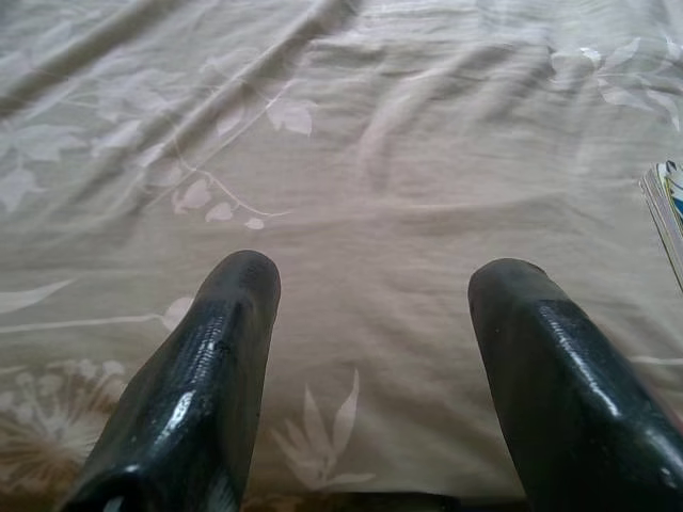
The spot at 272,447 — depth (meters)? 0.223
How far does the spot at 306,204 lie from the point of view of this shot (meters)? 0.271
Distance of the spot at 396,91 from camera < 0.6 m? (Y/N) Y.
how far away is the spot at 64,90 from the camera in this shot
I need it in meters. 0.296
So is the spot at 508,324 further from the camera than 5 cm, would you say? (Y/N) Y.
